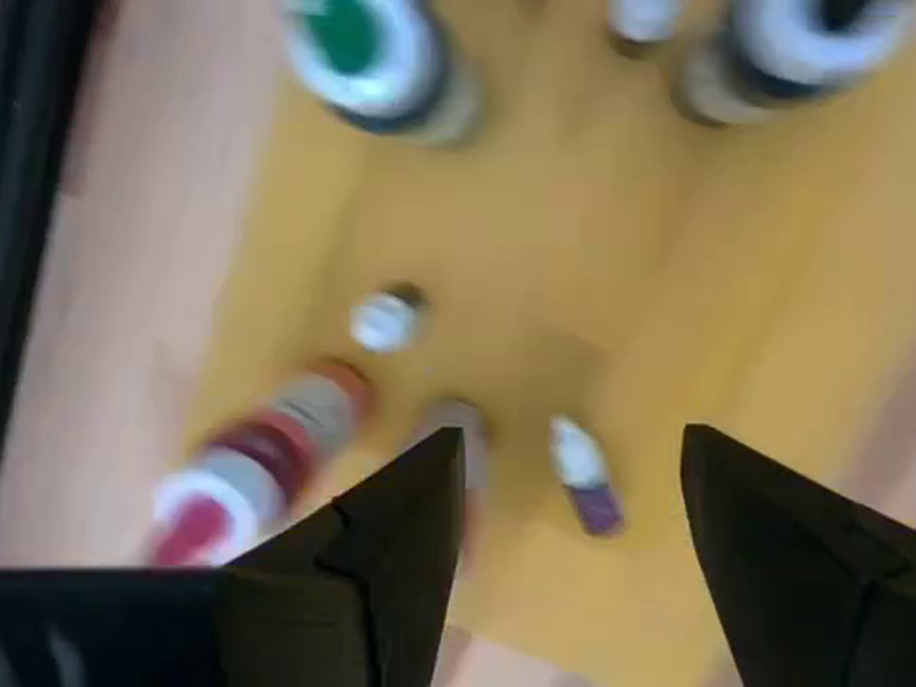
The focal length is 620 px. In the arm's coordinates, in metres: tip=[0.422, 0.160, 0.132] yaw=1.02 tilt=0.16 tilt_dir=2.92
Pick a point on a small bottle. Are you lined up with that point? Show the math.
Small bottle: pixel (226, 499)
Spot straight below the gripper: (567, 333)
Error right in the picture ≈ -0.091 m
Error up in the picture ≈ -0.030 m
Picture right, in the arm's axes = (cos(yaw), sin(yaw)) = (cos(1.02), sin(1.02)) = (0.523, 0.852)
Picture up, in the arm's axes = (-sin(yaw), cos(yaw)) = (-0.852, 0.523)
Move = error right * picture right + error up * picture up = -0.091 * (0.523, 0.852) + (-0.030) * (-0.852, 0.523) = (-0.022, -0.093) m
Target = tip + move = (0.422, 0.160) + (-0.022, -0.093) = (0.400, 0.067) m
Length of the move = sqrt((-0.022)^2 + (-0.093)^2) = 0.096 m
Lined up (within 0.02 m)? 0.096 >= 0.02, so no
